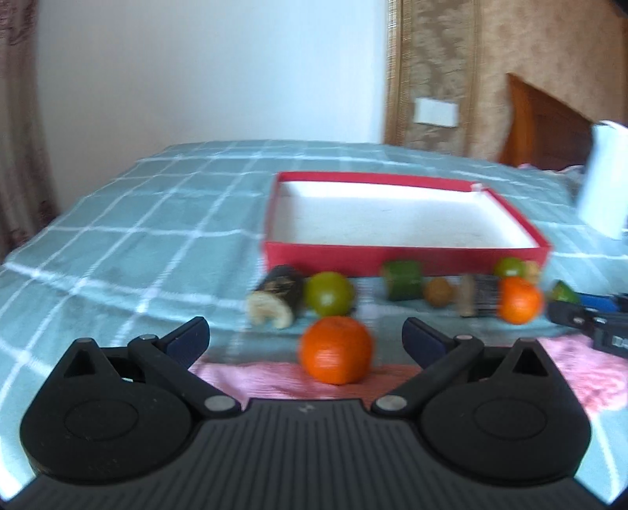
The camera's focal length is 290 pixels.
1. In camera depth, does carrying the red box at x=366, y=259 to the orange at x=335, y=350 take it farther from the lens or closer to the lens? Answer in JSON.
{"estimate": "closer"}
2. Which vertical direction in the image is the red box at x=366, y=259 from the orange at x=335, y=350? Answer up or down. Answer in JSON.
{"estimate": "up"}
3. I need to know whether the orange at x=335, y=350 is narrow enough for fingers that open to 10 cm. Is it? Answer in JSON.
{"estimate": true}
